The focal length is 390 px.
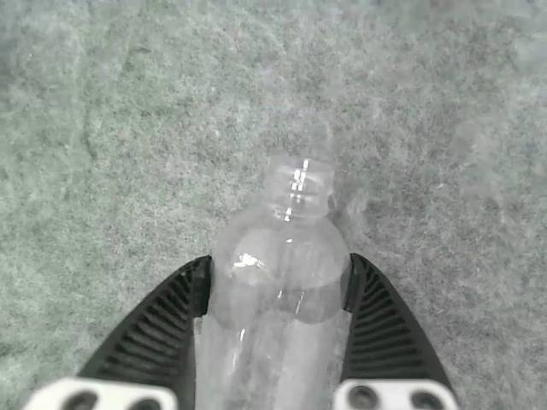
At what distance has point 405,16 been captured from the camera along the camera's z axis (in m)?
0.157

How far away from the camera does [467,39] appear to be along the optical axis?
158mm

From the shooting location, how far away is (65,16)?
0.508 feet

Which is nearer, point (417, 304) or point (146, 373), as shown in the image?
point (146, 373)

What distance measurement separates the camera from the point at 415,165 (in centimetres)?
15.8

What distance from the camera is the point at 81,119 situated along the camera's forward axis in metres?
0.155

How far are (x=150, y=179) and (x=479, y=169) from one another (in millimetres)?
134

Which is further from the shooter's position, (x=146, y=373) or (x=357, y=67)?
(x=357, y=67)

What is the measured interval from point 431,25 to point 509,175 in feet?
0.227

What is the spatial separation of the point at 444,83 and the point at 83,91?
145mm

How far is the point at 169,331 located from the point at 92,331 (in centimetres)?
7.9

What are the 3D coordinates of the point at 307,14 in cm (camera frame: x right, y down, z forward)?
(1.5, -7.6, 15.7)

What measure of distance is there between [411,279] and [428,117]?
0.066 meters

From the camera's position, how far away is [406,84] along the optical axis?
0.157 m

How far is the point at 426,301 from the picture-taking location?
0.158 metres

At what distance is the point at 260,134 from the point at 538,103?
11.5 centimetres

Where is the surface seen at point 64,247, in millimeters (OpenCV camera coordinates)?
(-82, 18, 155)

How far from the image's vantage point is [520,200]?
15.9cm

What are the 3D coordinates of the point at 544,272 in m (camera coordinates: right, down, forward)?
(0.113, 0.028, 0.160)

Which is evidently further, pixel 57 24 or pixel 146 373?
pixel 57 24

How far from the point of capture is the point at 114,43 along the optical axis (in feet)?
0.509
